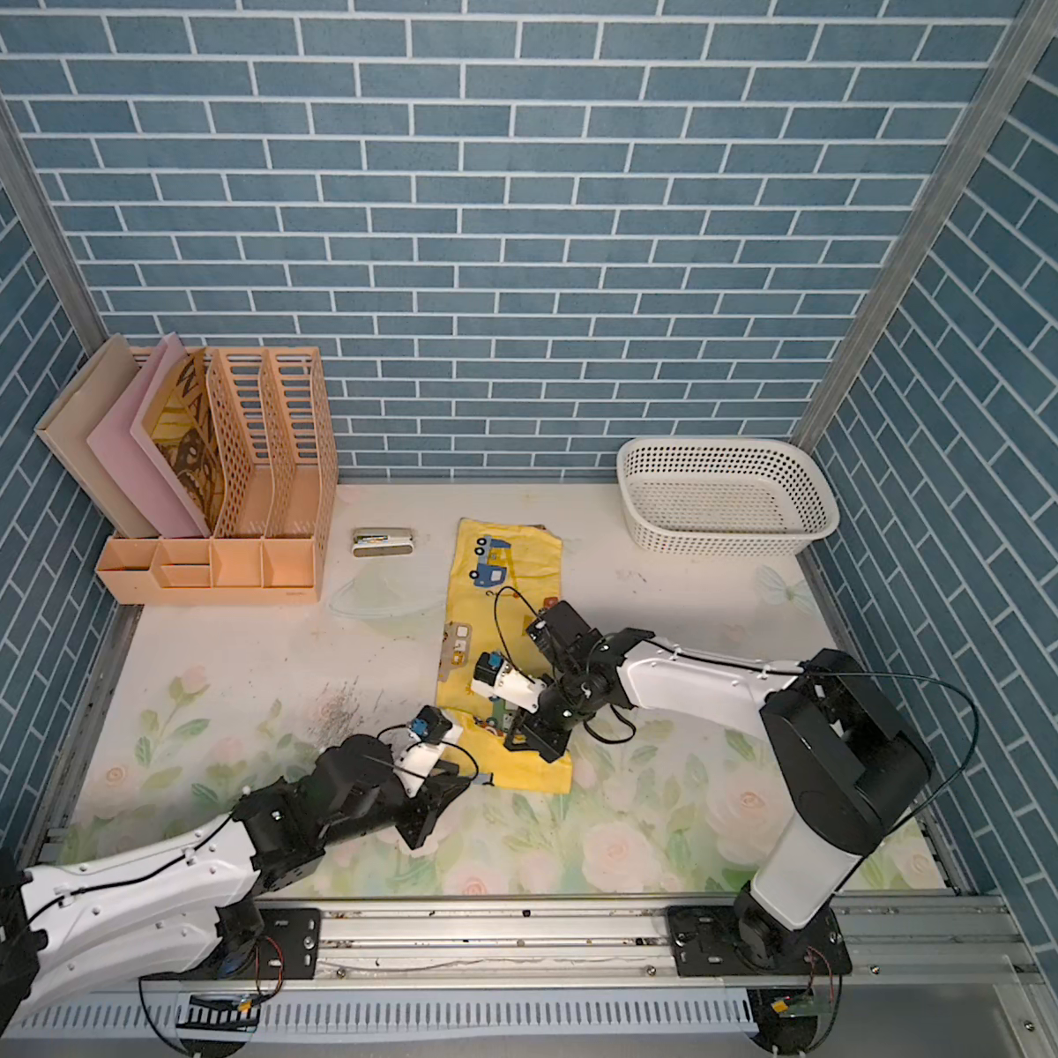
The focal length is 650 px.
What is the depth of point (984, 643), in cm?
80.0
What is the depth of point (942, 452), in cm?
87.1
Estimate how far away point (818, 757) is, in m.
0.48
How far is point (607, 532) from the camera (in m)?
1.16
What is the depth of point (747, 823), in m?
0.85
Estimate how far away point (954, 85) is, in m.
0.78
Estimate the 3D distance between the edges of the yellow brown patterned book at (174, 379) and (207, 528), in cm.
23.6
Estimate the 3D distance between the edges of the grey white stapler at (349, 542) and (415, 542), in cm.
11.3
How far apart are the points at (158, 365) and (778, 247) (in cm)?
91.9
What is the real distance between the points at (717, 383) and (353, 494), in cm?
66.8
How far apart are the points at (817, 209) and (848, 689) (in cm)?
71.4
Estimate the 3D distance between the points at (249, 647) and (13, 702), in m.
0.31
